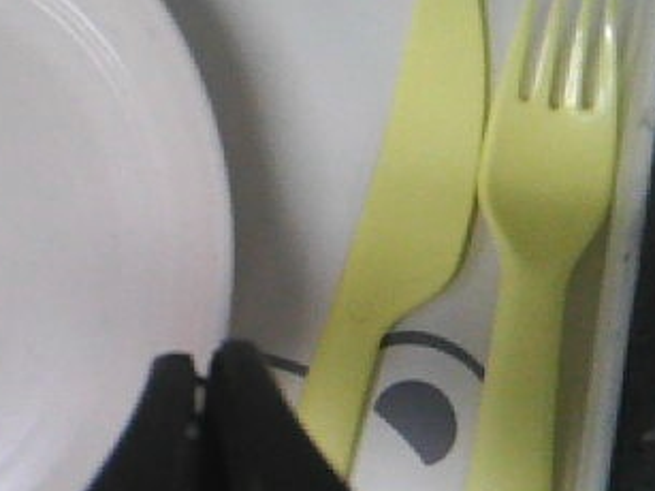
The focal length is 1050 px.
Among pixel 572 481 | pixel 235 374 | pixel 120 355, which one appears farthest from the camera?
pixel 120 355

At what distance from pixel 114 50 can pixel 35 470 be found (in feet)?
0.317

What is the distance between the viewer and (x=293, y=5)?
236 mm

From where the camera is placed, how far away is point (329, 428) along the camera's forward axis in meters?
0.222

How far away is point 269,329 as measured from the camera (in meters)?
0.230

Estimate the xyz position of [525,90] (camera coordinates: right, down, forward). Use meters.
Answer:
(0.041, -0.032, 0.223)

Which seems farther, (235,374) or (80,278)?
(80,278)

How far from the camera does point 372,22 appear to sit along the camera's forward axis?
0.234 meters

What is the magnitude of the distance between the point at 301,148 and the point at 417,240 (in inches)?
1.28

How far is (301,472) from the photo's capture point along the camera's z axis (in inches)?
3.48

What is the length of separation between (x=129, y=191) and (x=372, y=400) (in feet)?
0.231

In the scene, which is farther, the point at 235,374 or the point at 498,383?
the point at 498,383

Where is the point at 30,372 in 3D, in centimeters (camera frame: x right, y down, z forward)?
(-6.7, 2.9, 23.5)

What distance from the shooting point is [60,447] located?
9.14 inches

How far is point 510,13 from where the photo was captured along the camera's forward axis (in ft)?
0.745

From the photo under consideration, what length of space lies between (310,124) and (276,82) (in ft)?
0.042

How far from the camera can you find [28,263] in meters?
0.238

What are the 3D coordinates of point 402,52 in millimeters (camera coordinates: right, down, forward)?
(16, -42, 232)

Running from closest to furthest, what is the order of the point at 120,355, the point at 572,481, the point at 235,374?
the point at 235,374
the point at 572,481
the point at 120,355

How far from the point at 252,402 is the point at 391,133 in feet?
0.440

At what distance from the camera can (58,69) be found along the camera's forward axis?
0.242 metres

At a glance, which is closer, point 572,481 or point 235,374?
point 235,374

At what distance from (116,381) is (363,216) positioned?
0.066 metres
